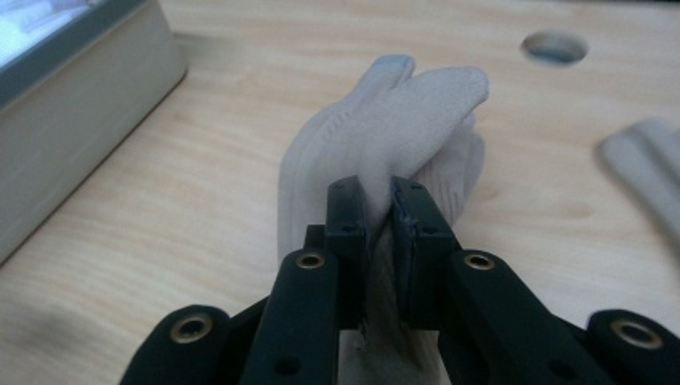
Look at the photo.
* **d(the beige glove near (385, 130), pixel (582, 265)):** 13.0 centimeters
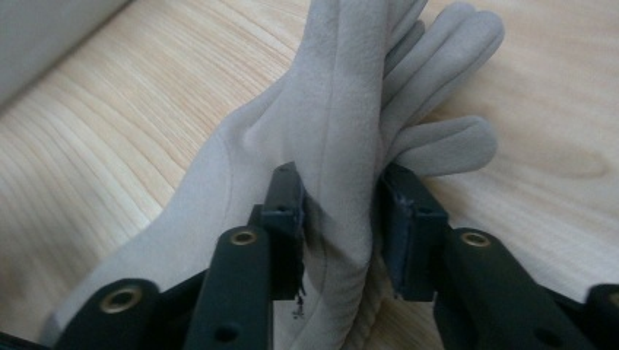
* **d(pixel (530, 63), the glove near (343, 94)):** 10.0 centimeters
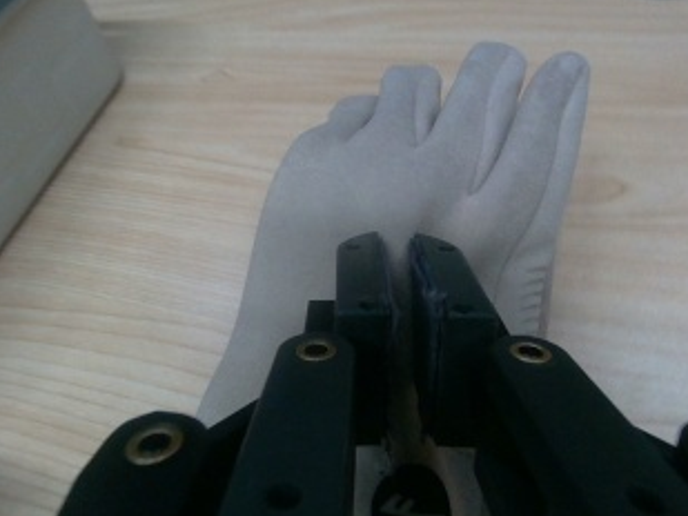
* **d(pixel (404, 132), pixel (633, 232)):** 10.4 centimeters
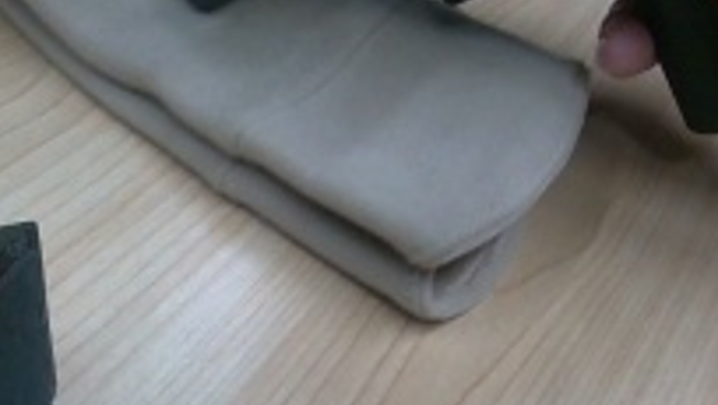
* **d(the beige glove near (332, 110), pixel (40, 51)):** 9.4 centimeters
